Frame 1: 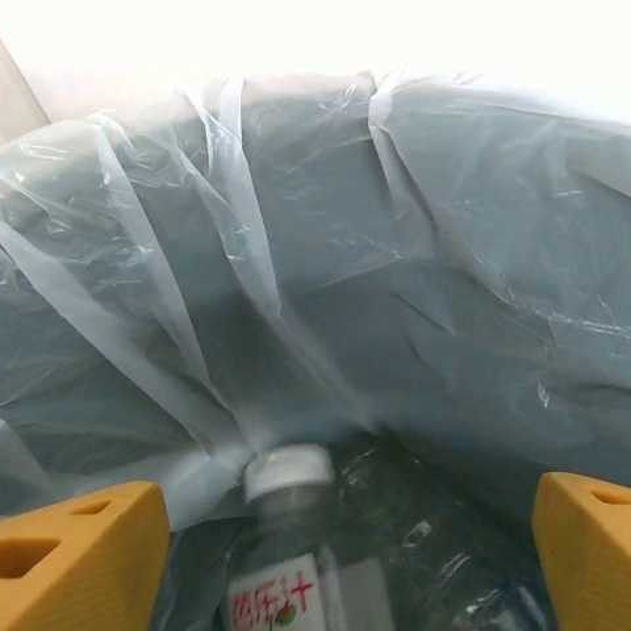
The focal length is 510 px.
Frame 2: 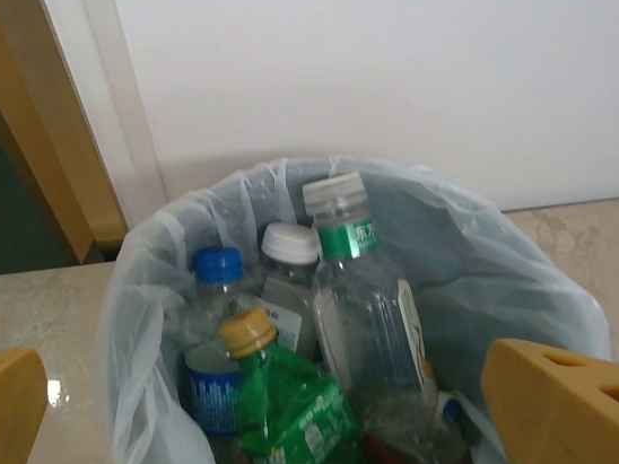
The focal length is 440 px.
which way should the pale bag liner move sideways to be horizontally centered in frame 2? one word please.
Right.
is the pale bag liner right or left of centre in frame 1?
Right.
